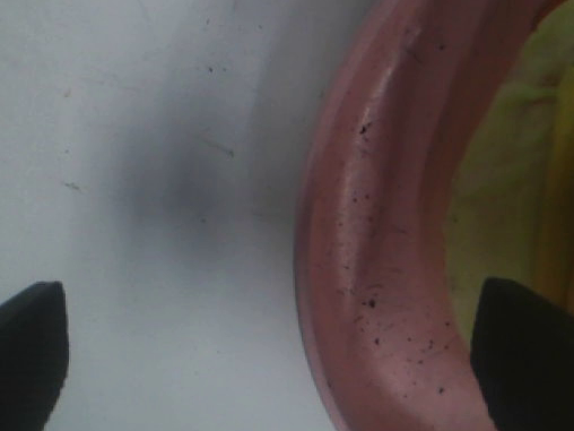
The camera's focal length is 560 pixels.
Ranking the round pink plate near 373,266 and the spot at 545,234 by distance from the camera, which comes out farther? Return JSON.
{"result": "round pink plate near 373,266"}
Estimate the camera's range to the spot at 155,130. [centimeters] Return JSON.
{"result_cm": 15.3}
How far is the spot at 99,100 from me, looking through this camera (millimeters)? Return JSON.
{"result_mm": 148}
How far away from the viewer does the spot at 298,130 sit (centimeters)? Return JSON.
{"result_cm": 15.9}
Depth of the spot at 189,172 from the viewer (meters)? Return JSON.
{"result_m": 0.158}
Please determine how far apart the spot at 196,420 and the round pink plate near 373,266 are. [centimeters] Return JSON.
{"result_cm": 7.5}
